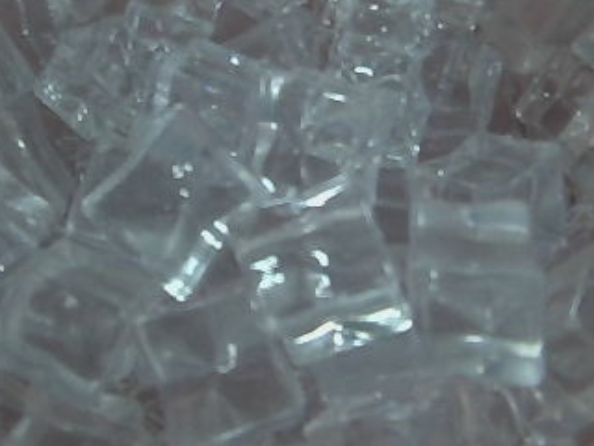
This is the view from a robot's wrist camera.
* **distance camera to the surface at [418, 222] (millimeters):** 156
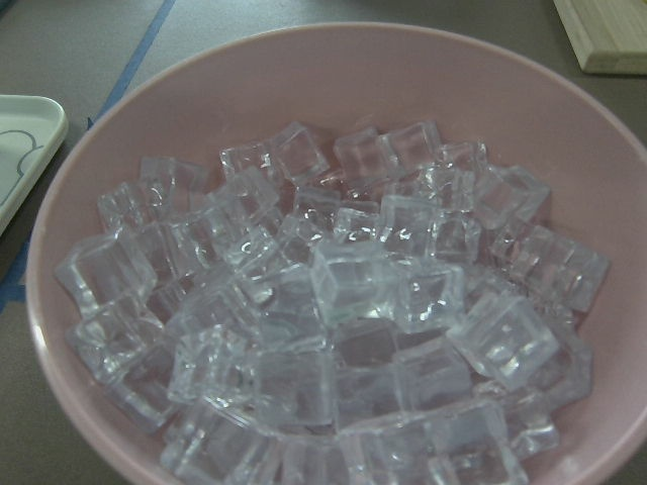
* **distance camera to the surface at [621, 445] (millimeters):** 108
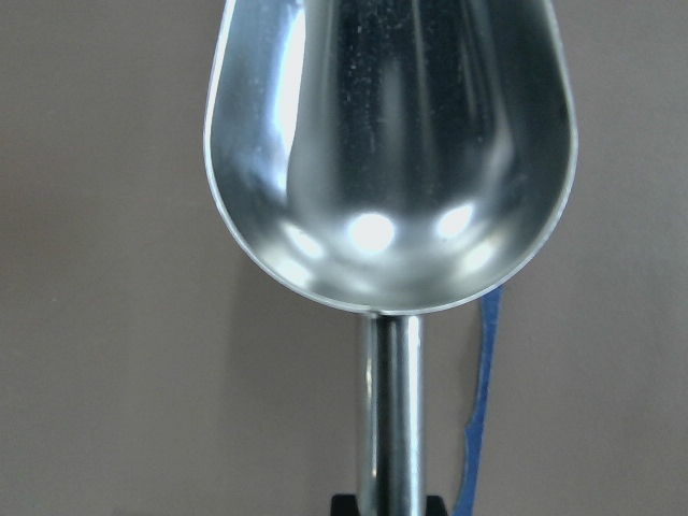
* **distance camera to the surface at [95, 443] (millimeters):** 272
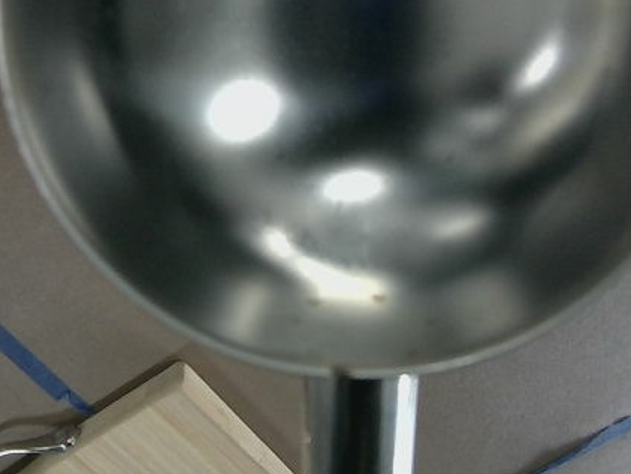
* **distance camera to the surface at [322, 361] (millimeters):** 107
